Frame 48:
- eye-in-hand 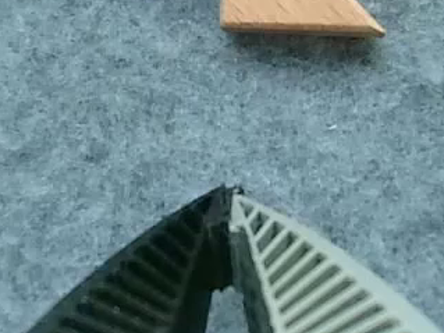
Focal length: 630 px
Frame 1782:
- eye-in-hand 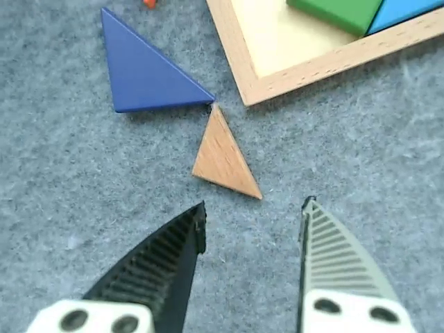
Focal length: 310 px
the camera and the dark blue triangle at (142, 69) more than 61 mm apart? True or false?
True
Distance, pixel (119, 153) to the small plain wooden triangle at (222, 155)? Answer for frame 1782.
53 mm
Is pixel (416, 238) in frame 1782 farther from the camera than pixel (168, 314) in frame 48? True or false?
True
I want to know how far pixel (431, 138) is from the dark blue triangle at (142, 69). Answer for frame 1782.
131 mm
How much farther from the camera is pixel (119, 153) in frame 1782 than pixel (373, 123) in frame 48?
26 mm
